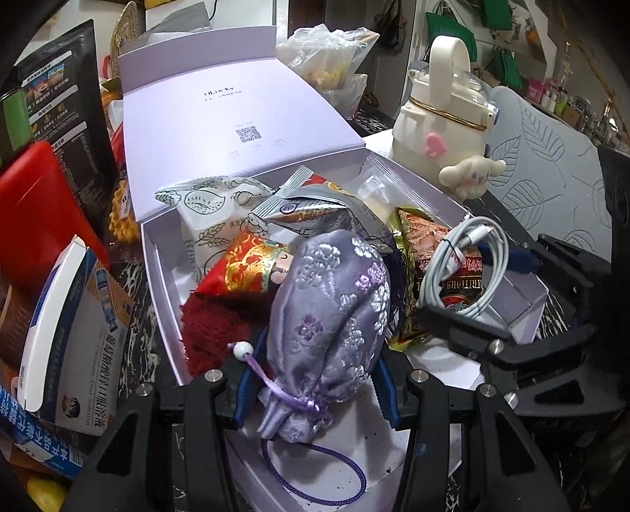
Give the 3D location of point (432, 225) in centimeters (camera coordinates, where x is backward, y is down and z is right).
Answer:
(-14.8, -2.8, 8.1)

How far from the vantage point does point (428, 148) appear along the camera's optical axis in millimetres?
169

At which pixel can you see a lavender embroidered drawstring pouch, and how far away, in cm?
(330,310), 7.8 cm

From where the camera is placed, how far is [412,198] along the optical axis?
0.660ft

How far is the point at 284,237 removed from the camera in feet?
0.507

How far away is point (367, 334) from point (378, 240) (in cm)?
8.0

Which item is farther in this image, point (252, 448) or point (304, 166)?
point (304, 166)

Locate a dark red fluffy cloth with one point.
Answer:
[212, 327]

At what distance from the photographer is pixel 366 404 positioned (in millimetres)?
126

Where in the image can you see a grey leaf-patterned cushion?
(543,157)

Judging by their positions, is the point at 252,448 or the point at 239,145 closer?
the point at 252,448

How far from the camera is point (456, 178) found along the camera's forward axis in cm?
16.4

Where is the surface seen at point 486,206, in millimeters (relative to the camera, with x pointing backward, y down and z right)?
(-283, -89, 255)

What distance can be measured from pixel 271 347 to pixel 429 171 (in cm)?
18.9

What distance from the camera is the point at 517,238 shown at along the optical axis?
0.243 metres

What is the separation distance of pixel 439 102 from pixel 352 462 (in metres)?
0.260

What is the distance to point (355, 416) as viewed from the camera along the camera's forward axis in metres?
0.121

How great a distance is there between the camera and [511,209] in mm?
342

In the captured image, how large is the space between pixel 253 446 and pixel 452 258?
0.517 ft

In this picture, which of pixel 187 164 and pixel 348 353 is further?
pixel 187 164

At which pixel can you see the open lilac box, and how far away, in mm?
(157,259), 144 mm

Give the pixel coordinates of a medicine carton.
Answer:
(75,338)
